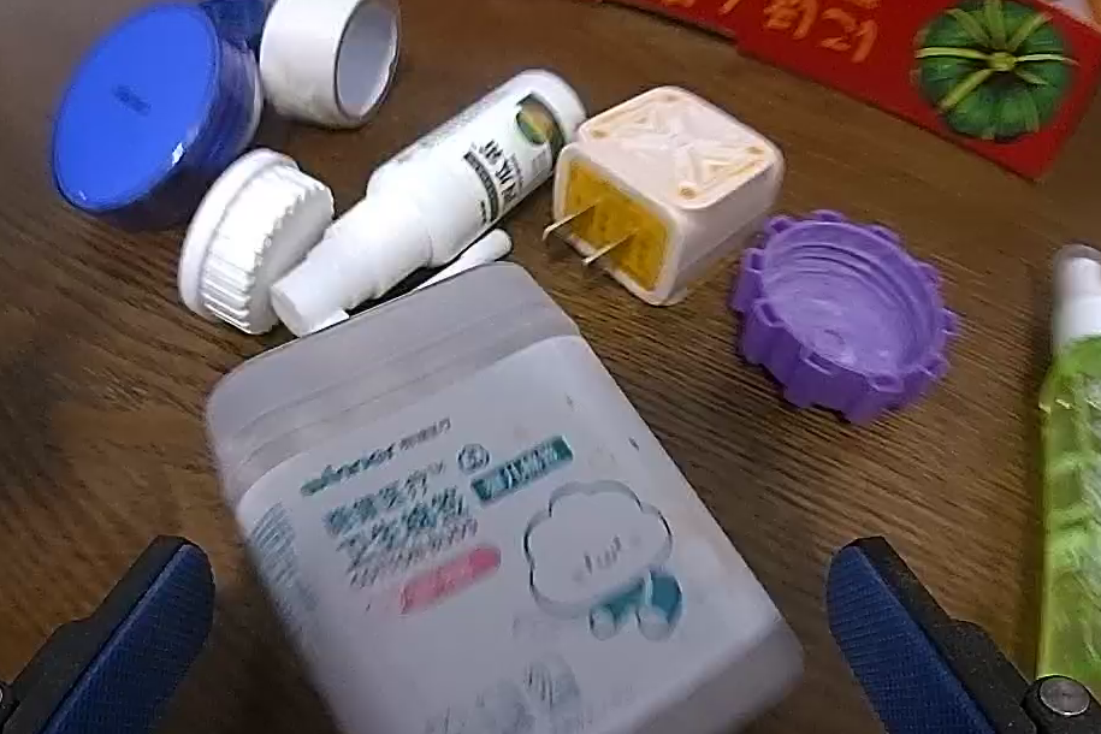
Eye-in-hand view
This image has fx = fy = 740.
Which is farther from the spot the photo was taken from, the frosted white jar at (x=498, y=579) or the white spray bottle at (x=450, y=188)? white spray bottle
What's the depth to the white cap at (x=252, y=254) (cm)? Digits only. 14.2
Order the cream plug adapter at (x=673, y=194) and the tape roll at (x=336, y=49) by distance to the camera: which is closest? cream plug adapter
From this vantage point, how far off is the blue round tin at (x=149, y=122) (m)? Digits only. 0.171
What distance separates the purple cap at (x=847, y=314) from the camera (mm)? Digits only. 156
